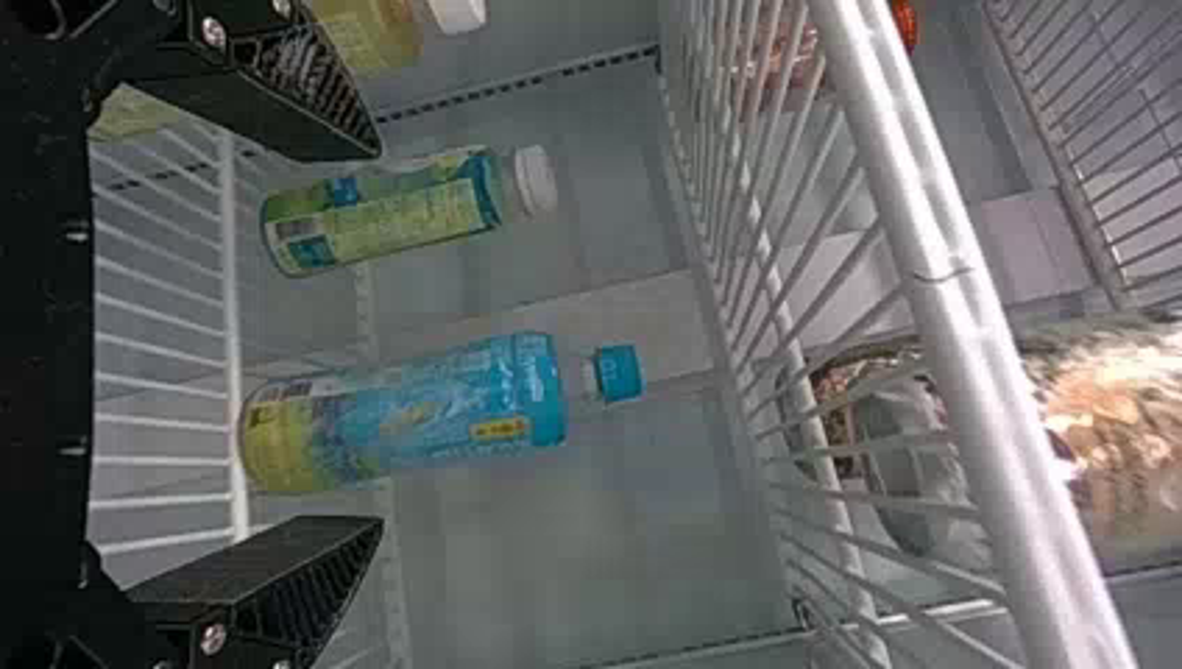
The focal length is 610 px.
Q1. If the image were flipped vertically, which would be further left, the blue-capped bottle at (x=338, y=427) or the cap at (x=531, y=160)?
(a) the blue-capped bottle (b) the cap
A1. a

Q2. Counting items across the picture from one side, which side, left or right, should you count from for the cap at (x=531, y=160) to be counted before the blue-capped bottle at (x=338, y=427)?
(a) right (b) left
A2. a

